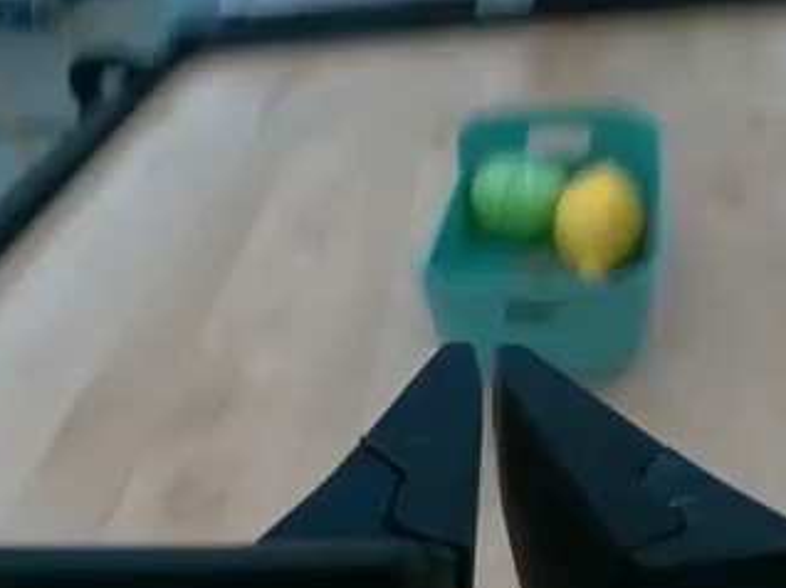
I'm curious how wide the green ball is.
0.046 m
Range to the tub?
0.411 m
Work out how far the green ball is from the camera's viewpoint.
0.410 m
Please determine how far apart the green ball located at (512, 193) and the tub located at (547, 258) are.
0.037 m
